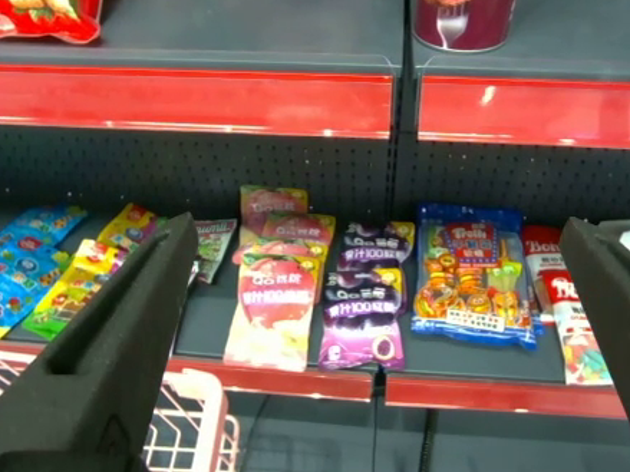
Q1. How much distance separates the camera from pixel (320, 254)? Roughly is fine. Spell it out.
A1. Seventy-two centimetres

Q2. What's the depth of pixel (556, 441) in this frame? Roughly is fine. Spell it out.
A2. Ninety-three centimetres

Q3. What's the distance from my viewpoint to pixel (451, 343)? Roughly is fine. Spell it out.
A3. Sixty-two centimetres

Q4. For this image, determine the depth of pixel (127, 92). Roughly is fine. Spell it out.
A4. Thirty-nine centimetres

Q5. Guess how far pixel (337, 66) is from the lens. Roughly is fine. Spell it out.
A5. Thirty-four centimetres

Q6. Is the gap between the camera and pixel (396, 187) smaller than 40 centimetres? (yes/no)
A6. No

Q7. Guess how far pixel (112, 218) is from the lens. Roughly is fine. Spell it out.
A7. Eighty-seven centimetres

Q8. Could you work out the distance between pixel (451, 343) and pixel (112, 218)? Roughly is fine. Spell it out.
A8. Sixty-two centimetres

